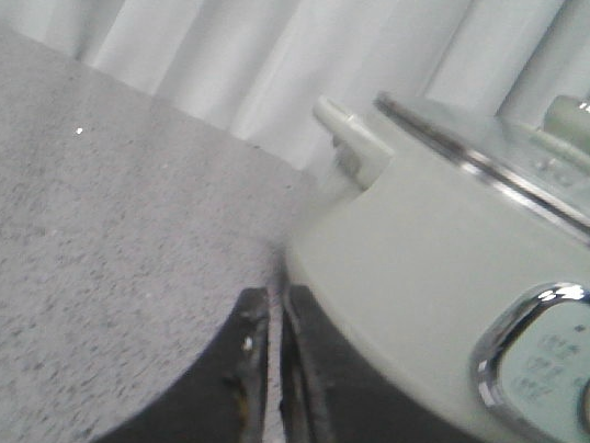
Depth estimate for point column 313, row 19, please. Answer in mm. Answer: 618 millimeters
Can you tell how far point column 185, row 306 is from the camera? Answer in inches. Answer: 11.8 inches
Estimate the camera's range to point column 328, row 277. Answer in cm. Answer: 30.6 centimeters
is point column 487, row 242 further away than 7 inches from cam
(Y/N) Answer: Y
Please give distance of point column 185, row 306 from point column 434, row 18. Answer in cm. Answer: 47.3 centimeters
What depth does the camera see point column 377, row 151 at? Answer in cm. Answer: 29.3 centimeters
